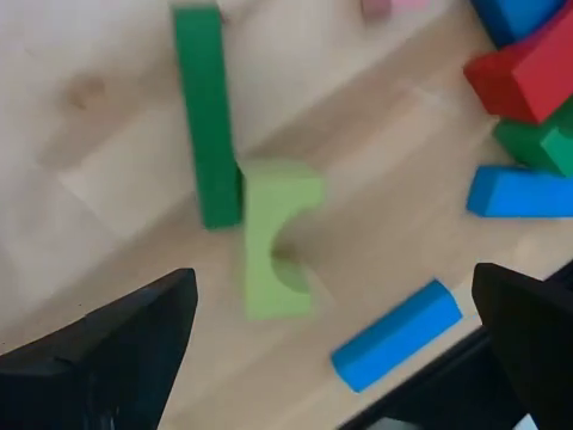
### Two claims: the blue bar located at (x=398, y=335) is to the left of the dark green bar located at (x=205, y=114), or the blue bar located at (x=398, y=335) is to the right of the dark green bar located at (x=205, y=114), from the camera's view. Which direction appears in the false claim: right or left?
left

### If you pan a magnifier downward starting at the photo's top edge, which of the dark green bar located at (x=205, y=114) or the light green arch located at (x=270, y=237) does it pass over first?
the dark green bar

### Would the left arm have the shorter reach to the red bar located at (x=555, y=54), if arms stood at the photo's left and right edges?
no

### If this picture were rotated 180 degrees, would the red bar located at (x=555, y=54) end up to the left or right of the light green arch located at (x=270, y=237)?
left

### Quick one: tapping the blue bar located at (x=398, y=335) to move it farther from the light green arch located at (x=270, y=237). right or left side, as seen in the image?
left

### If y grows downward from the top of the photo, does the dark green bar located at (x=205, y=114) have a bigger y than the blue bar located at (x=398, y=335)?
no

